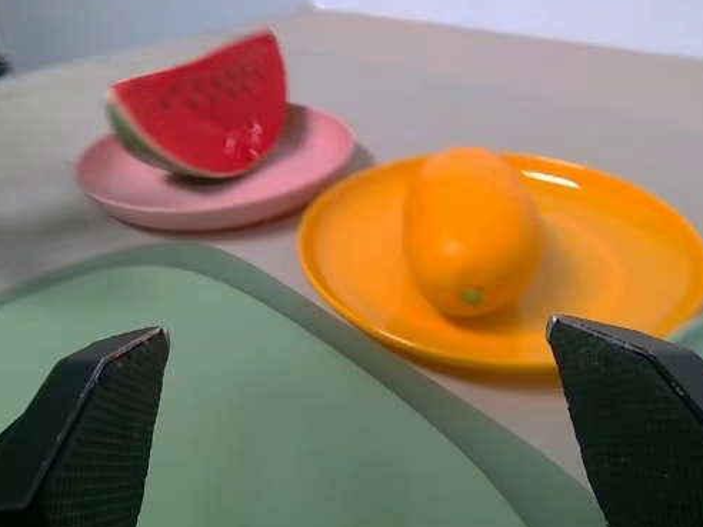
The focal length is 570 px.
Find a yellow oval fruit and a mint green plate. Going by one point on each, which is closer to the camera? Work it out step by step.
Yellow oval fruit: pixel (470, 224), depth ≈ 23.5 cm
Mint green plate: pixel (425, 492), depth ≈ 18.6 cm
Comparison: 18.6 < 23.5
Closer to the camera: mint green plate
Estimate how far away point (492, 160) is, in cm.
25.8
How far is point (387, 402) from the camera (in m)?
0.218
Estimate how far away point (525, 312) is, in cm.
24.9
